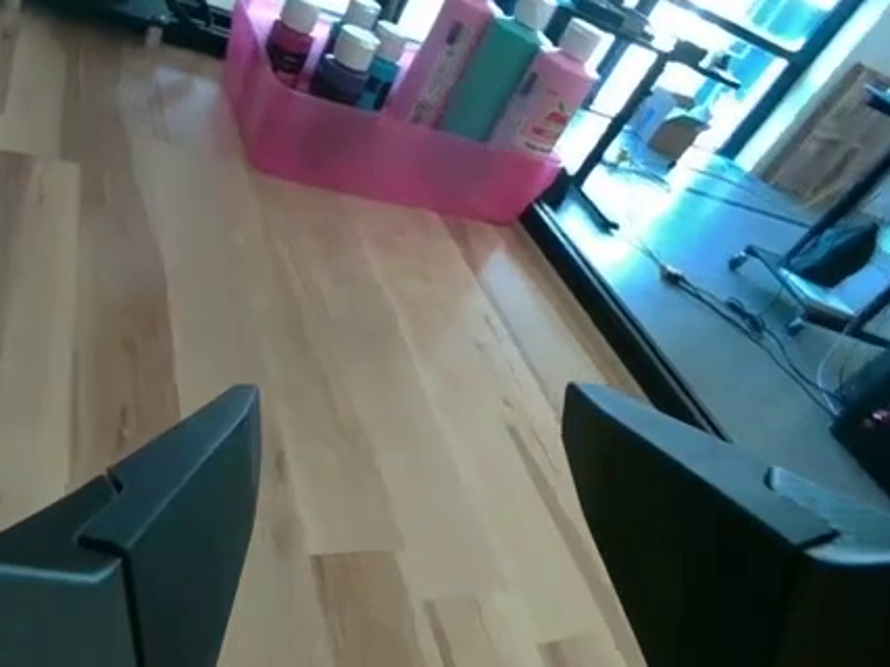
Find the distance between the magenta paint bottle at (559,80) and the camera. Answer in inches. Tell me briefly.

19.4 in, roughly.

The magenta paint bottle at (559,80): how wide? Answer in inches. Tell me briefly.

roughly 1.8 in

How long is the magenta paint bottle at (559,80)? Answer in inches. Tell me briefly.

That's around 3.9 in.

